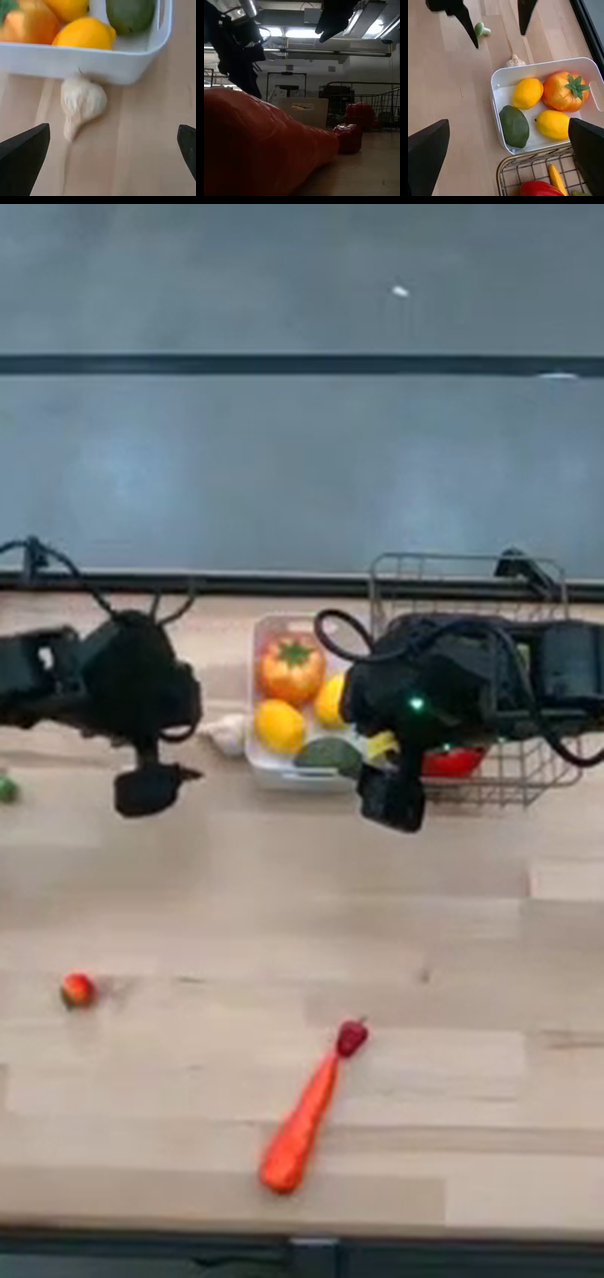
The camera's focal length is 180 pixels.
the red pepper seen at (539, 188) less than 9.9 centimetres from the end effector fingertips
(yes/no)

no

